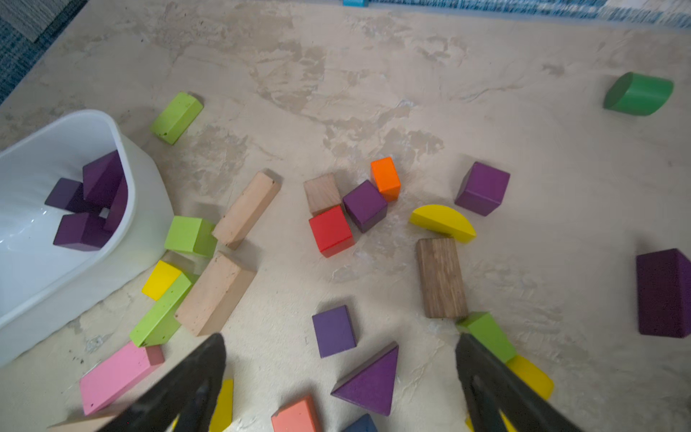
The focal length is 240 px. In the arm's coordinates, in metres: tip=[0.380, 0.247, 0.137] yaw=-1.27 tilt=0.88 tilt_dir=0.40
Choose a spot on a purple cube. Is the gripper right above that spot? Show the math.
Purple cube: pixel (333, 331)
Spot straight below the gripper: (360, 339)
Offset right in the picture ≈ -0.021 m
Offset up in the picture ≈ 0.006 m
Picture right, in the arm's axes = (cos(yaw), sin(yaw)) = (cos(-1.27), sin(-1.27)) = (0.296, -0.955)
Picture up, in the arm's axes = (-sin(yaw), cos(yaw)) = (0.955, 0.296)
Move = offset right * picture right + offset up * picture up = -0.021 * (0.296, -0.955) + 0.006 * (0.955, 0.296) = (0.000, 0.022) m
Target = tip + move = (0.380, 0.247) + (0.000, 0.022) = (0.380, 0.269) m
Distance to move = sqrt(0.000^2 + 0.022^2) = 0.022 m
Lined up (within 0.02 m)? 0.022 >= 0.02, so no
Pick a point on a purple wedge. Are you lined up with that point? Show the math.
Purple wedge: pixel (370, 382)
Spot straight below the gripper: (360, 339)
Offset right in the picture ≈ 0.007 m
Offset up in the picture ≈ -0.024 m
Picture right, in the arm's axes = (cos(yaw), sin(yaw)) = (cos(-1.27), sin(-1.27)) = (0.296, -0.955)
Picture up, in the arm's axes = (-sin(yaw), cos(yaw)) = (0.955, 0.296)
Move = offset right * picture right + offset up * picture up = 0.007 * (0.296, -0.955) + (-0.024) * (0.955, 0.296) = (-0.021, -0.014) m
Target = tip + move = (0.380, 0.247) + (-0.021, -0.014) = (0.359, 0.233) m
Distance to move = sqrt((-0.021)^2 + (-0.014)^2) = 0.025 m
Lined up (within 0.02 m)? 0.025 >= 0.02, so no
